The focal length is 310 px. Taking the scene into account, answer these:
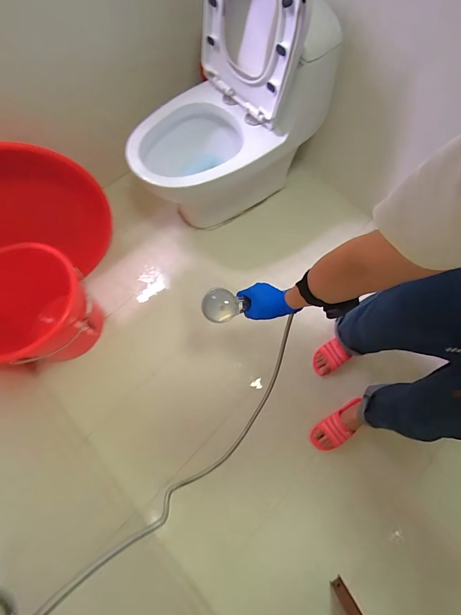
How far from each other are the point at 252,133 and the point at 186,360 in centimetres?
83.6

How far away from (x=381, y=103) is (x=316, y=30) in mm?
433

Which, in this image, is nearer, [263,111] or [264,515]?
[263,111]

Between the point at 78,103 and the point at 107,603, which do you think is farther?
the point at 78,103

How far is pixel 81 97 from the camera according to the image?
1244 mm

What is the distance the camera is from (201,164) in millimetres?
1116

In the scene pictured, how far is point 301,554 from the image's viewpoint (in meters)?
1.120

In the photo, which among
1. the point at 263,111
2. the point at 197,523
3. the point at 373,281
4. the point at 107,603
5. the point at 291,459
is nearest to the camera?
the point at 373,281

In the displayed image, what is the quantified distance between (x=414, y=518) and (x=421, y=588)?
0.184 m

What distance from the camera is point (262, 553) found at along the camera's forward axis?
1.094 metres

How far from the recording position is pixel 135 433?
1.109 meters

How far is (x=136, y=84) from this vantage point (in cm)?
122.0

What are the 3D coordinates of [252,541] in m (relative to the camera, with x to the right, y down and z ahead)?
(0.078, 0.735, 1.097)

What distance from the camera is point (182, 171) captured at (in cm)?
109.9

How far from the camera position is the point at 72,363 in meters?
1.144

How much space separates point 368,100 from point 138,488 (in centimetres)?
153.3

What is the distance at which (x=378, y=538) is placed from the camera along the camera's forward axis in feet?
3.804

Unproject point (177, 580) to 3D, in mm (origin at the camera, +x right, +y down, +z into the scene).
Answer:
(-140, 753, 988)

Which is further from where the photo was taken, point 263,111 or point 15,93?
point 15,93

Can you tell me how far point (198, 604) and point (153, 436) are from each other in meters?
0.451

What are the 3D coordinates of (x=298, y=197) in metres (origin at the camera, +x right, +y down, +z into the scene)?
(0.352, -0.570, 1.534)

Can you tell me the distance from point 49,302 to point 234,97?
96.9 cm

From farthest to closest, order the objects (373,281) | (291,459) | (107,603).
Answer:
(291,459) > (107,603) > (373,281)
